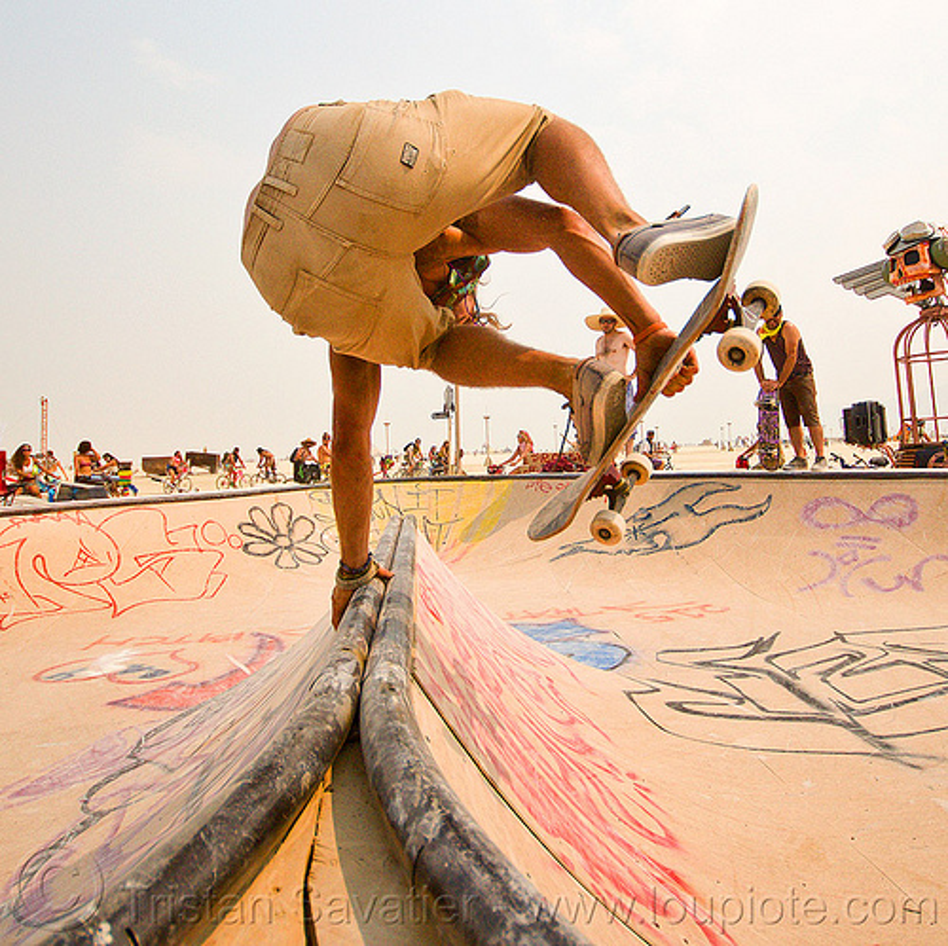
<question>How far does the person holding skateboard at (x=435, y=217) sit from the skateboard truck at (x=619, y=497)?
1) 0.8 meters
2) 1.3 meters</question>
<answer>1</answer>
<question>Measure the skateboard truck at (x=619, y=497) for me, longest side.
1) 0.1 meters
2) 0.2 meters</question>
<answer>2</answer>
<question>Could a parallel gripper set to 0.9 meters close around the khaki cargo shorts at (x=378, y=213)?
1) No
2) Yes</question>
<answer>2</answer>
